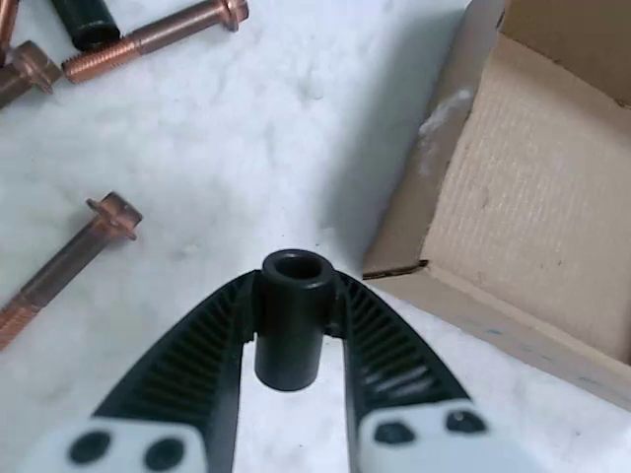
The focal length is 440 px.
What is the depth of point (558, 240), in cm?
19.7
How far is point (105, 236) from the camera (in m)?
0.150
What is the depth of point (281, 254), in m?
0.126
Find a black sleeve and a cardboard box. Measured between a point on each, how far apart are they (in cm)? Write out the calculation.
Black sleeve: at (294, 317), depth ≈ 11.6 cm
Cardboard box: at (532, 197), depth ≈ 19.9 cm
Difference across the image ≈ 10.8 cm
Depth difference = 19.9 − 11.6 = 8.3 cm
Straight-line distance = √(difference across the image² + depth difference²) = √(10.8² + 8.3²) = 13.6 cm
